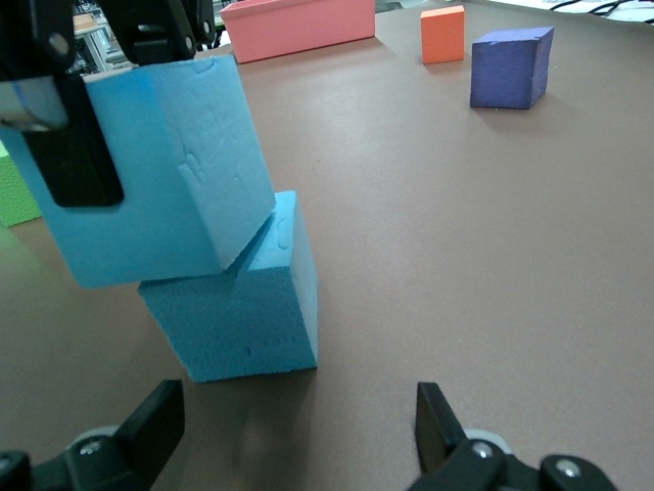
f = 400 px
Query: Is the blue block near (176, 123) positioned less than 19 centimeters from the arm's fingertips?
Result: Yes
